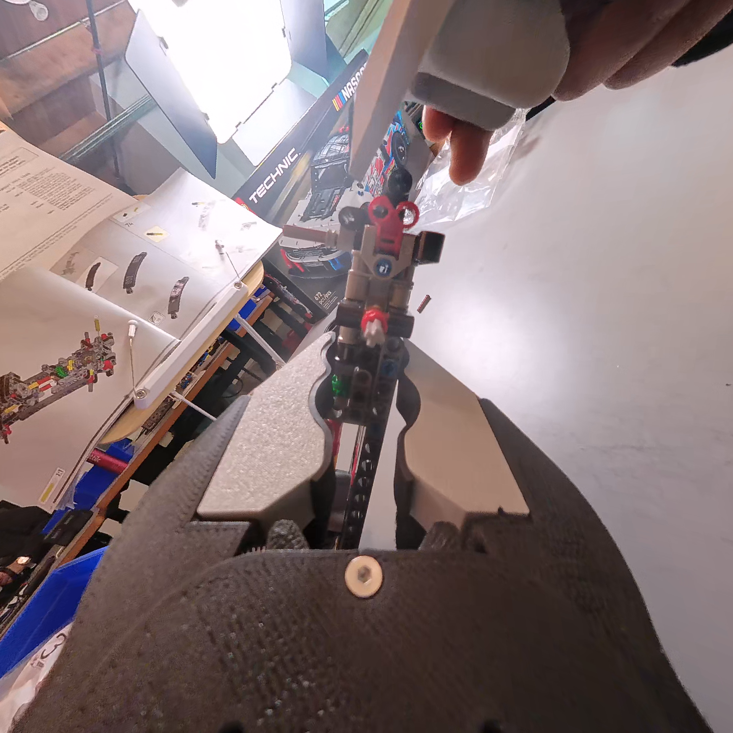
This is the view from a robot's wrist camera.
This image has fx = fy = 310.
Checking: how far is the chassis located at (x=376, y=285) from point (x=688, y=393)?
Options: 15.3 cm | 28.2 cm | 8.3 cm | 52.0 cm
15.3 cm
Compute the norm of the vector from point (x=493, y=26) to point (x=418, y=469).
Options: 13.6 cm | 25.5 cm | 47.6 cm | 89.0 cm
13.6 cm
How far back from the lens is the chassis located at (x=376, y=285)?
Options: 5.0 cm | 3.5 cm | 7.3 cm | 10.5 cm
10.5 cm
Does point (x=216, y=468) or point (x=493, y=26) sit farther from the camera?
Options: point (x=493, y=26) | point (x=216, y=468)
point (x=493, y=26)
